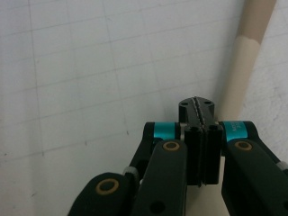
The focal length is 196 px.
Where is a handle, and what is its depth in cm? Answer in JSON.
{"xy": [244, 58], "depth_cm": 12.5}
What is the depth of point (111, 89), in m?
0.12
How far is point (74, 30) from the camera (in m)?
0.13
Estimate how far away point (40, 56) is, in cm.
12.1
